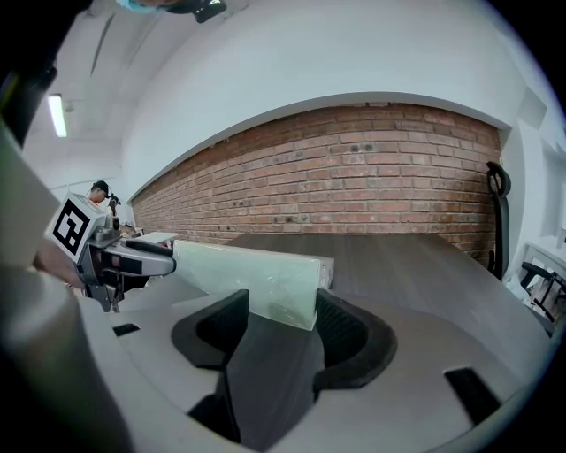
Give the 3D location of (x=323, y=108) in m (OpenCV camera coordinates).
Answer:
(0.223, -0.607, 0.562)

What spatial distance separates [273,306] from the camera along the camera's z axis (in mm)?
108

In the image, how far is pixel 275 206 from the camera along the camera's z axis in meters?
0.810

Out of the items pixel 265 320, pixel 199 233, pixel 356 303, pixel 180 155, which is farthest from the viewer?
pixel 199 233

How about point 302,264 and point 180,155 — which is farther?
point 180,155

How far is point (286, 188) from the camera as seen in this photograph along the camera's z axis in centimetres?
75.6

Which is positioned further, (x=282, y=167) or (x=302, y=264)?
(x=282, y=167)

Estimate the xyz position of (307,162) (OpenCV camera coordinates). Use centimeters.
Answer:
(14.0, -32.5, 67.6)

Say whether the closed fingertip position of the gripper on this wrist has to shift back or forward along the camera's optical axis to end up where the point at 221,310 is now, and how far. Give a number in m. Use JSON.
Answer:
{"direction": "back", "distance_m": 0.039}

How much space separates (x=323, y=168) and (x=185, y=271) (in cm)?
70.3

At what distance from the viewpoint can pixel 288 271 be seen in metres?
0.108

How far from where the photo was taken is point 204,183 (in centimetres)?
100.1

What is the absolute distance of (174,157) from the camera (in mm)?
904

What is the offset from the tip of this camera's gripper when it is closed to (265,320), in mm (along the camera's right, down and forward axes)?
(-28, 169, 155)

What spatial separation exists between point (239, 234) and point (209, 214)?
1.149 feet

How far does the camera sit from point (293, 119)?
2.090ft

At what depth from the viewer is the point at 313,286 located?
102 mm

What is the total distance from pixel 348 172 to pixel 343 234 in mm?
332

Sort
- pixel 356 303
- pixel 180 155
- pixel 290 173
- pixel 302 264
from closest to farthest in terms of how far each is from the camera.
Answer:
pixel 356 303, pixel 302 264, pixel 290 173, pixel 180 155

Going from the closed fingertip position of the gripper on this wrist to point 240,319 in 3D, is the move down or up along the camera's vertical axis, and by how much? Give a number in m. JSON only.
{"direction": "down", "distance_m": 0.022}

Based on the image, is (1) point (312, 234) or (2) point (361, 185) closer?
(2) point (361, 185)

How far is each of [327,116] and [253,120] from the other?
0.400 m

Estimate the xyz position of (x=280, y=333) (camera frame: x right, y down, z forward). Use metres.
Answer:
(-0.001, 0.228, 0.226)

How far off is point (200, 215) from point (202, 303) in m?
1.259

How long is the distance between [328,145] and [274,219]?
52.5cm

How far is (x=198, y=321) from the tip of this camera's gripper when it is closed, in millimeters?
65

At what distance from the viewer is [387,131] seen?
0.478 m
